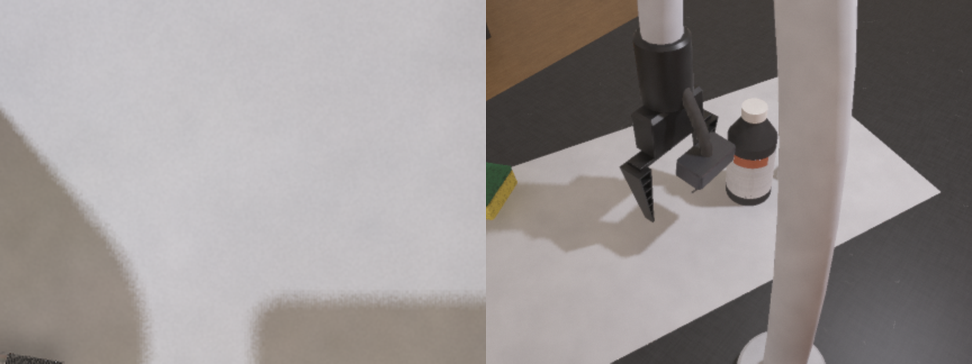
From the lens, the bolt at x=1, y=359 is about 0.094m away.
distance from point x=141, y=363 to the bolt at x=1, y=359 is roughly 0.027m
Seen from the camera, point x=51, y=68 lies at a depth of 0.094m.
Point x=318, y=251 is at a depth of 0.101m.
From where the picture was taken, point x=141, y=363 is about 0.100m away.
